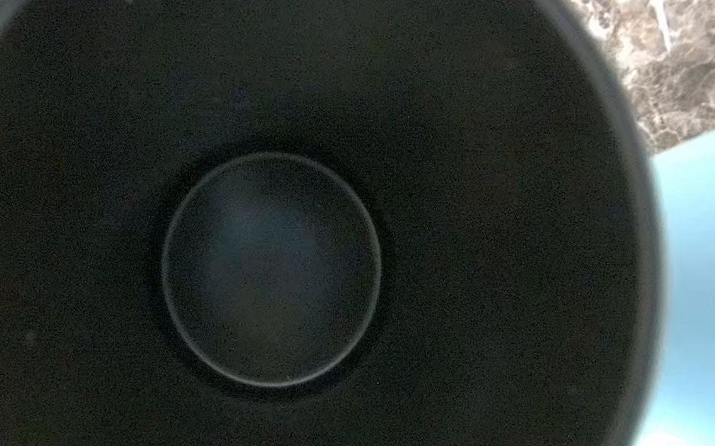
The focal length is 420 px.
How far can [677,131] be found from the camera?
228 mm

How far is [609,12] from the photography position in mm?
233

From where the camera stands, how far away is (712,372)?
85mm

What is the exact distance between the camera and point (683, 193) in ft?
0.328

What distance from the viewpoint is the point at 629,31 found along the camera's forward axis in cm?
23.3

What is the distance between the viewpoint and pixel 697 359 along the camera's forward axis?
3.42 inches

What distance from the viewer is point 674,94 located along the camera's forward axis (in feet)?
0.762
